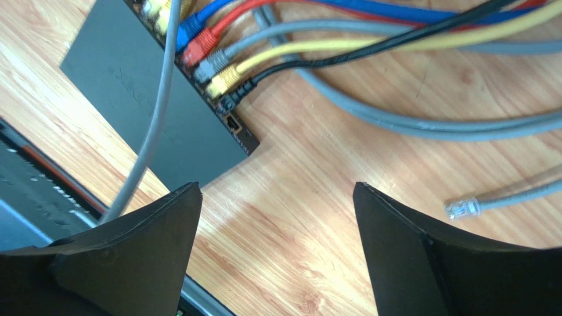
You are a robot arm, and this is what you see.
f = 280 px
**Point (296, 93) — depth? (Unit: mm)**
Its depth is about 216 millimetres.

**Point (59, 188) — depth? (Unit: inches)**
It's about 14.6 inches away.

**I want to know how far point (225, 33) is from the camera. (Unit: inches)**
It's about 8.3 inches away.

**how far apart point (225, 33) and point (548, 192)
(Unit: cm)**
Around 25.2 centimetres.

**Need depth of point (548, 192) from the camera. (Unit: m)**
It's about 0.190 metres away.

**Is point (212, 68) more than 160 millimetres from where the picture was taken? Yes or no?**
Yes

